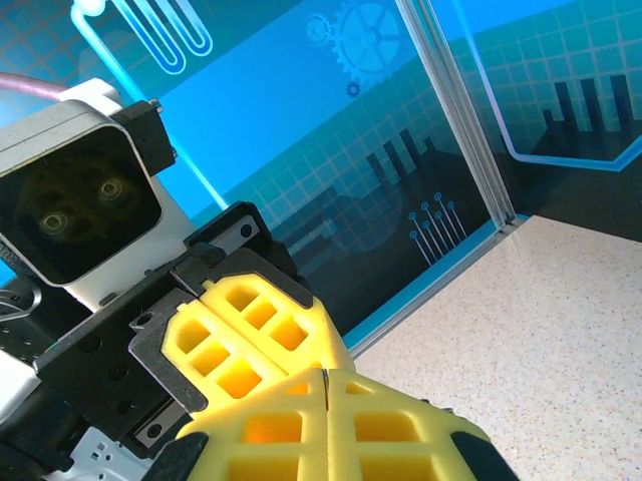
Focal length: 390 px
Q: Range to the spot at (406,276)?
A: 35.5 in
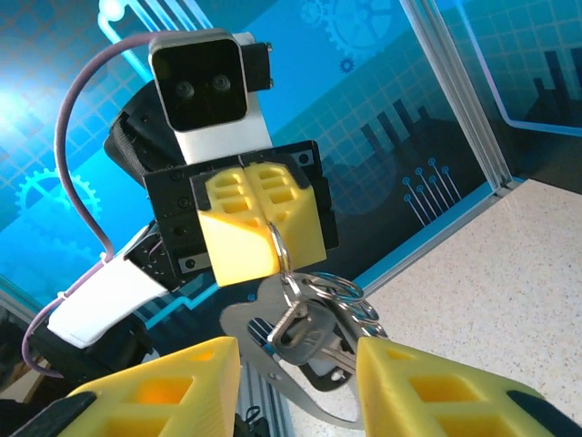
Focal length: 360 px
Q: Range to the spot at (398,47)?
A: 28.6 in
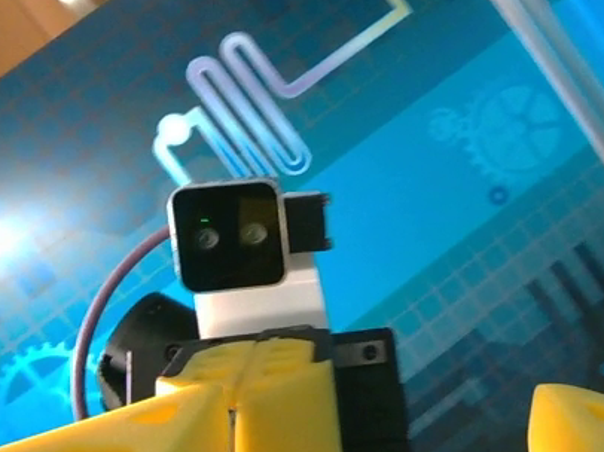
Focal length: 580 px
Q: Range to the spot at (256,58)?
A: 30.2 in
